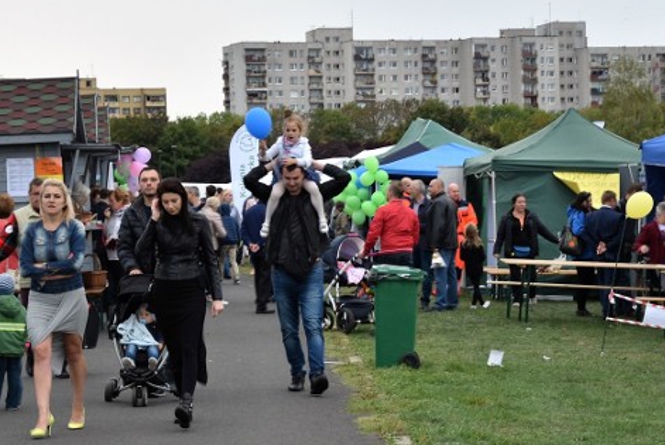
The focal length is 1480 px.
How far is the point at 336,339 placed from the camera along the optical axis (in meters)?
18.8

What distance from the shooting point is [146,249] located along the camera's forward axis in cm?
1129

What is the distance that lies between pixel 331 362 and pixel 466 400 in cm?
386

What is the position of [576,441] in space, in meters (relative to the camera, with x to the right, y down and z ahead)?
(1.70, 1.52, 10.21)

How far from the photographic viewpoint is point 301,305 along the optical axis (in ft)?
42.2

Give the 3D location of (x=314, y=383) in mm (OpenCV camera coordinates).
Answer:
(-159, 1400, 12840)

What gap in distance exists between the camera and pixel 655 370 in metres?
15.1

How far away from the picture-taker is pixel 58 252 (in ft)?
35.0

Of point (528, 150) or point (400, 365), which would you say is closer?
point (400, 365)

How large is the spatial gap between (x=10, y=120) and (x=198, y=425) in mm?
9817

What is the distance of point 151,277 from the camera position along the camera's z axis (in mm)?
11408

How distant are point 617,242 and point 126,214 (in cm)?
1193

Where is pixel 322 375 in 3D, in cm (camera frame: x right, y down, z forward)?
(-9, 132, 1281)

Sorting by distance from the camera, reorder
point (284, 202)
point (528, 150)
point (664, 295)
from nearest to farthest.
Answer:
1. point (284, 202)
2. point (664, 295)
3. point (528, 150)

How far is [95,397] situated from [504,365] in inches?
175

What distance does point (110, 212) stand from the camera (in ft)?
65.9

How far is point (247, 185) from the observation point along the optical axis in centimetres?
1282

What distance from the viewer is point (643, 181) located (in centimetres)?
2436

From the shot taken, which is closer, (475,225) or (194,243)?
(194,243)

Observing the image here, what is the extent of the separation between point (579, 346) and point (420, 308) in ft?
21.4

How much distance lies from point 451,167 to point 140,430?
65.0ft

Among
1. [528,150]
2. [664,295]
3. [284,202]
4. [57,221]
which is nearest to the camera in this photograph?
[57,221]

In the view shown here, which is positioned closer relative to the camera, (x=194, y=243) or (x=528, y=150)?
(x=194, y=243)
